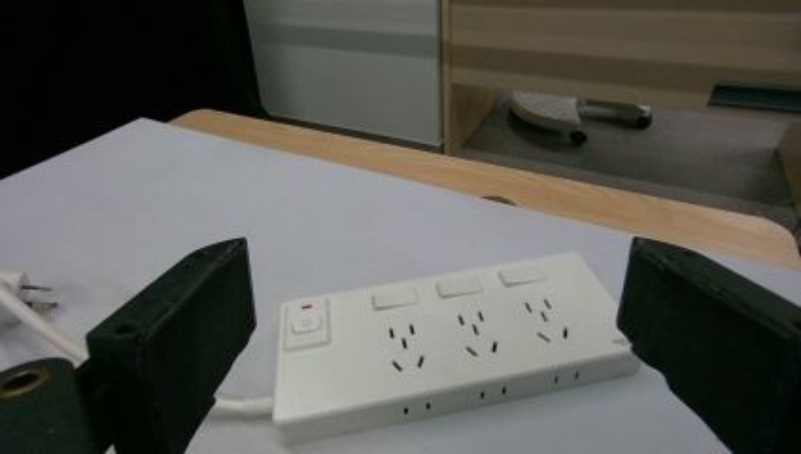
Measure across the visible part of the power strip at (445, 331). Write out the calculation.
Real size ≈ 8.5 cm
Edges: (435, 277), (460, 409)
Size in the image = √((460 − 435)² + (409 − 277)²) = 134 px
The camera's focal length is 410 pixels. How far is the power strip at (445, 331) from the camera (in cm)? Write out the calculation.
Distance = focal length × real size ÷ size in the image = 410 × 8.5 ÷ 134 = 26.0 cm
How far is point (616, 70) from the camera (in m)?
1.233
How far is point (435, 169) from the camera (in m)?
0.488
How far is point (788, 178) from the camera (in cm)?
142.6
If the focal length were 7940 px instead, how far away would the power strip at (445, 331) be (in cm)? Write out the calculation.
Distance = focal length × real size ÷ size in the image = 7940 × 8.5 ÷ 134 = 503.7 cm
